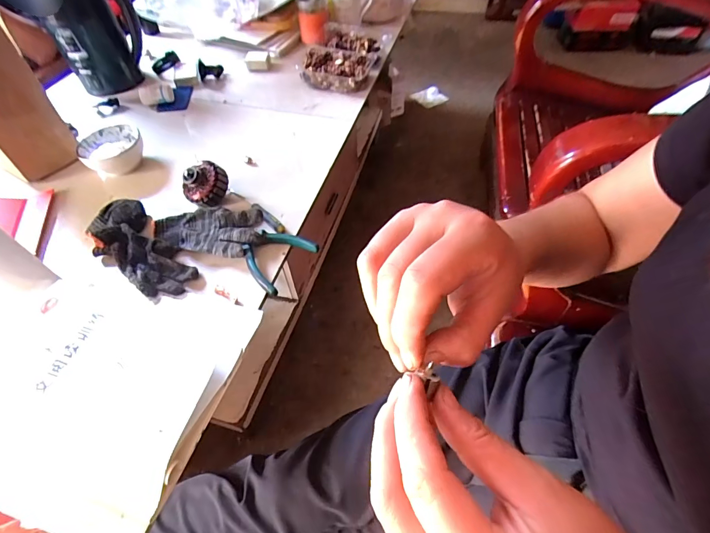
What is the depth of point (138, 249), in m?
0.56
